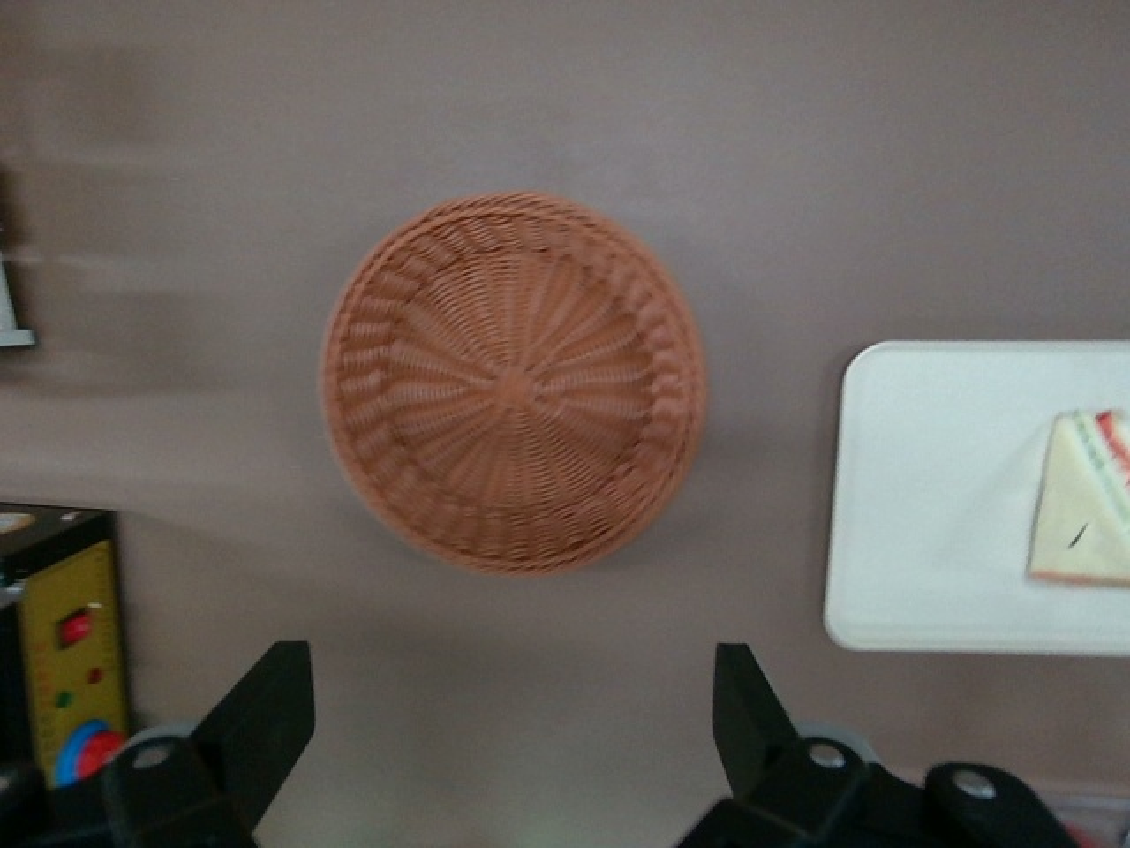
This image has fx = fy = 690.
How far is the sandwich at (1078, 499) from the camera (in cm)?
59.7
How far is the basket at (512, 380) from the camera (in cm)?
51.7
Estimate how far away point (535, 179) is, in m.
0.539
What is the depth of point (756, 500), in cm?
58.3
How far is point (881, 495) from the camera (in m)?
0.573
